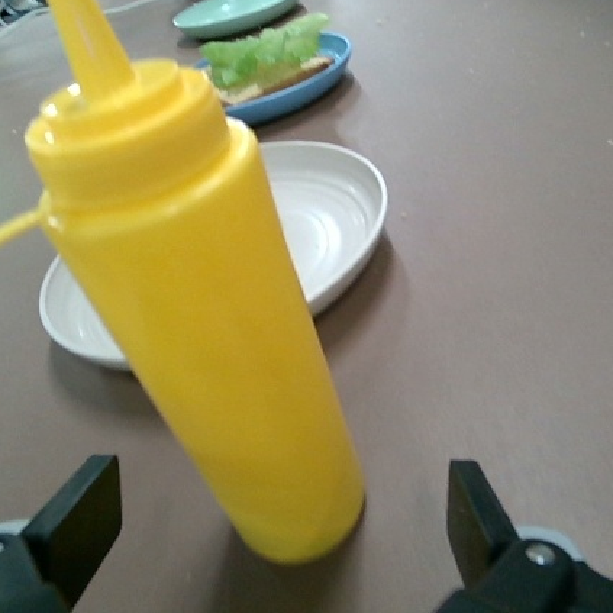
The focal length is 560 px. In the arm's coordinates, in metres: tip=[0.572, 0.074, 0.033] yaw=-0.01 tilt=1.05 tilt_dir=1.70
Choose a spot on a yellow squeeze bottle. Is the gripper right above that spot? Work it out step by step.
Yellow squeeze bottle: at (160, 218)
Going straight down, the gripper lands at: (289, 471)
Gap right in the picture: about 0.005 m (measured in the arm's xy plane; from this camera angle, the point appears left of the landing spot)
Gap up in the picture: about -0.010 m (measured in the arm's xy plane; from this camera angle, the point appears above the landing spot)
Picture right, in the arm's axes = (cos(yaw), sin(yaw)) = (cos(-0.01), sin(-0.01)) = (1.000, -0.010)
Picture up, in the arm's axes = (-sin(yaw), cos(yaw)) = (0.010, 1.000)
Move = gap right * picture right + gap up * picture up = 0.005 * (1.000, -0.010) + (-0.010) * (0.010, 1.000) = (0.005, -0.010) m
New position = tip + move = (0.572, 0.074) + (0.005, -0.010) = (0.577, 0.064) m
Length of the move = sqrt(0.005^2 + (-0.010)^2) = 0.011 m
Lined up (within 0.02 m)? 0.011 < 0.02, so yes
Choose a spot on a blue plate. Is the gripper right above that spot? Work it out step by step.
Blue plate: at (257, 112)
Going straight down, the gripper lands at: (289, 471)
Gap right in the picture: about -0.051 m
Gap up in the picture: about 0.362 m
Picture right, in the arm's axes = (cos(yaw), sin(yaw)) = (cos(-0.01), sin(-0.01)) = (1.000, -0.010)
Picture up, in the arm's axes = (-sin(yaw), cos(yaw)) = (0.010, 1.000)
Move = gap right * picture right + gap up * picture up = -0.051 * (1.000, -0.010) + 0.362 * (0.010, 1.000) = (-0.047, 0.363) m
New position = tip + move = (0.572, 0.074) + (-0.047, 0.363) = (0.525, 0.437) m
Length of the move = sqrt((-0.047)^2 + 0.363^2) = 0.366 m
Lined up (within 0.02 m)? 0.366 >= 0.02, so no
